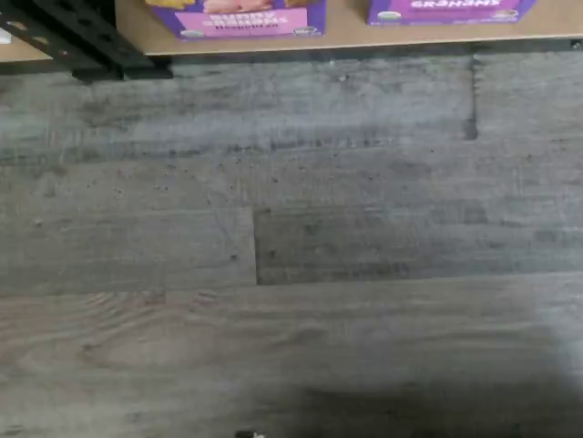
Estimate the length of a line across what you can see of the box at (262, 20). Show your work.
Physical span ≈ 13.5 cm
Edges: (162, 20), (324, 20)
Span in pixels = 324 - 162 = 162 px
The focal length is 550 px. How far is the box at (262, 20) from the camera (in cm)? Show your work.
Distance = focal length · physical span / span in pixels = 550 · 13.5 / 162 = 45.8 cm
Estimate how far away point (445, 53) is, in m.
0.58
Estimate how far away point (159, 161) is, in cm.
59.8
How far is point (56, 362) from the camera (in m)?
0.61
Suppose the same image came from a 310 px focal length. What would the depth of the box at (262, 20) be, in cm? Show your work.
Distance = focal length · physical span / span in pixels = 310 · 13.5 / 162 = 25.8 cm
